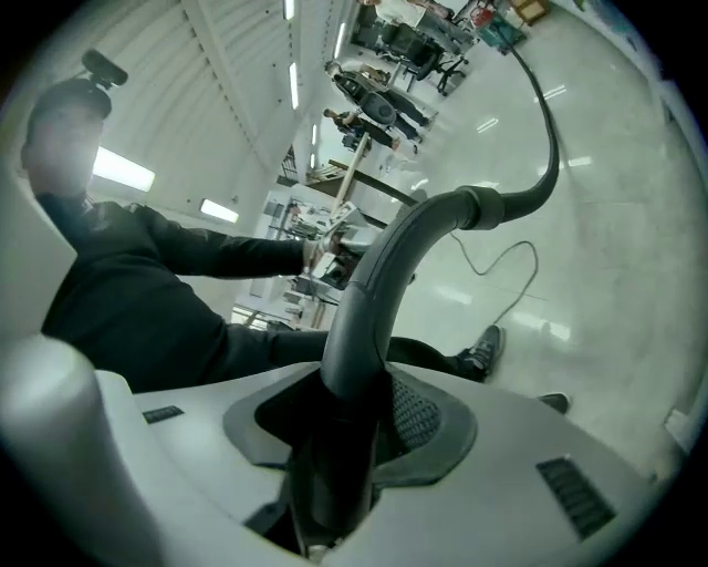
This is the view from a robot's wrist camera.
Prompt: Does point [465, 148] appear deeper in the image than point [499, 247]? Reply YES or NO.
Response: YES

Prompt: what is distance of point [485, 337] to the camera
(Unit: meters) Leave out the unit.
Response: 0.558

Prompt: How far does the camera sit from point [416, 313] in meters? Leave out the unit.
Response: 1.110

Prompt: Point [212, 227] closer than 1.6m to the lens? Reply YES or NO.
Response: NO

Prompt: How much distance separates the camera from point [423, 296] in meters? Leave out the unit.
Response: 1.109

Prompt: depth of point [487, 163]
(Unit: meters) Leave out the unit.
Response: 0.776

